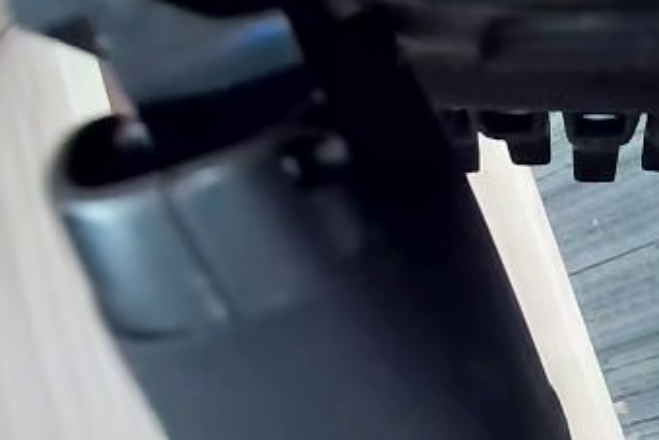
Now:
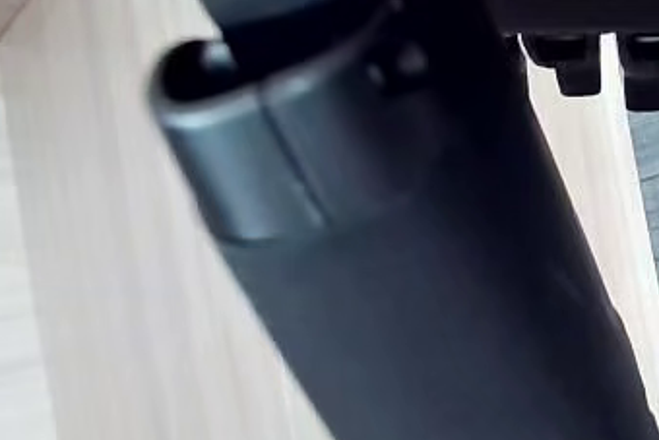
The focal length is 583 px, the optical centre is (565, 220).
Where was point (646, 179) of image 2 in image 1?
[574, 273]
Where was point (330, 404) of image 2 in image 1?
on the gripper
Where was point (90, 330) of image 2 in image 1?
out of view
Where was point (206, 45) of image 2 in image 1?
on the gripper
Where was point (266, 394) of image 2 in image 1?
out of view
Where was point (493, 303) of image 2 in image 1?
on the gripper
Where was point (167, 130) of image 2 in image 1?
on the gripper
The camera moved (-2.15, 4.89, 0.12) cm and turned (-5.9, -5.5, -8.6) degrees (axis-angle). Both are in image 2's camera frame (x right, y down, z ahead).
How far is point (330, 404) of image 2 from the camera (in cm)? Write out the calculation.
Match in image 1: it moves with the camera, so can't triangulate
Depth by eye: about 5.1 cm
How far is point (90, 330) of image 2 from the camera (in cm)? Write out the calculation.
Match in image 1: out of view, so can't triangulate
Depth by eye: about 42.5 cm
